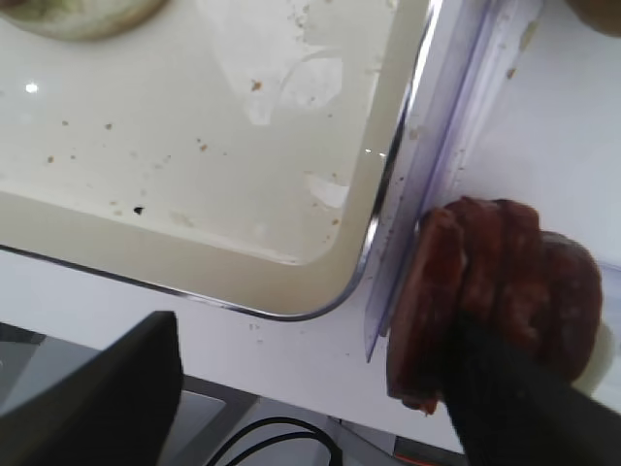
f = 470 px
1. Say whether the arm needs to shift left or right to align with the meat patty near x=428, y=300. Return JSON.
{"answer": "right"}
